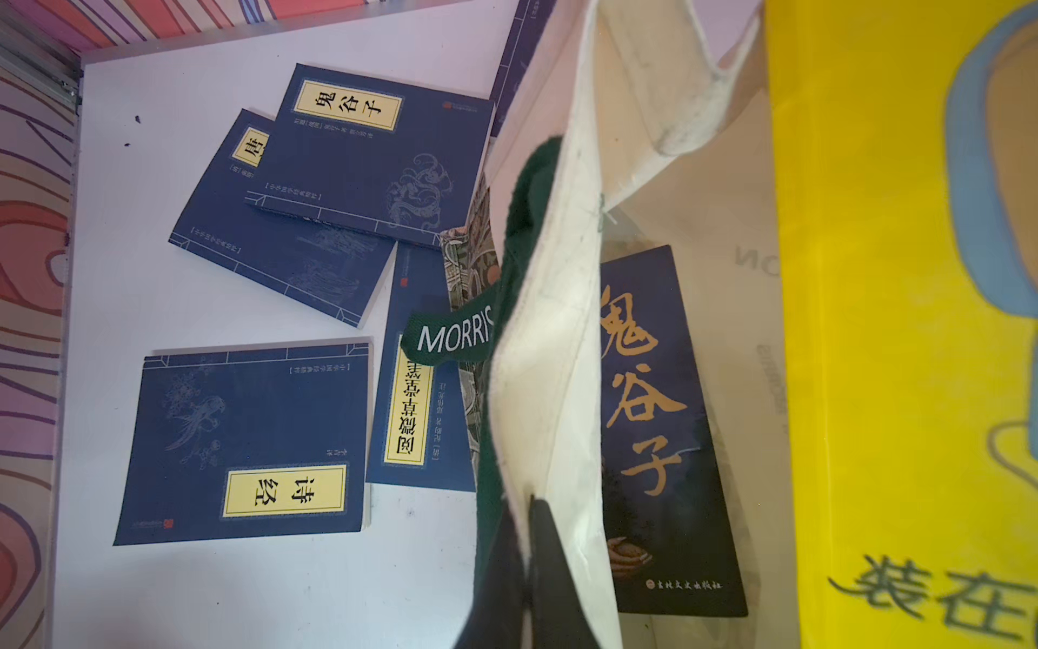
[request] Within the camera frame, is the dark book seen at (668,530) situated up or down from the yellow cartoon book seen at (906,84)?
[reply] down
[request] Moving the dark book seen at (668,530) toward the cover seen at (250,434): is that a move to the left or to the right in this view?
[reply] left
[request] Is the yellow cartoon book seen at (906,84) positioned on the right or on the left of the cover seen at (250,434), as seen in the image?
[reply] right
